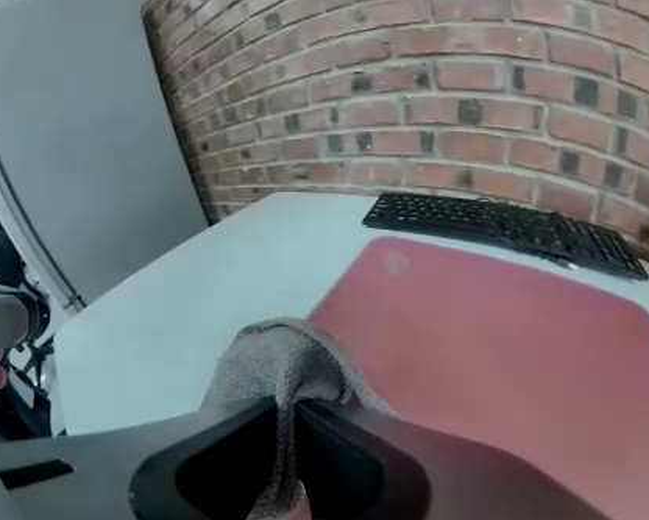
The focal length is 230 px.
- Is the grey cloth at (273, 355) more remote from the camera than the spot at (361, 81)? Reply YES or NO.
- NO.
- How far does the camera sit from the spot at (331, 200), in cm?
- Somewhere near 50.7 centimetres.
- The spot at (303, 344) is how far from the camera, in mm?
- 109 millimetres or so.
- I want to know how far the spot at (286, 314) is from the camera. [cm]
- The camera is 23.5 centimetres from the spot at (286, 314).
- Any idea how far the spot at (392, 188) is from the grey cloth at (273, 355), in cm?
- My estimate is 45.3 centimetres.
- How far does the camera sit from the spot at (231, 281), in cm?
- The depth is 29.5 centimetres.
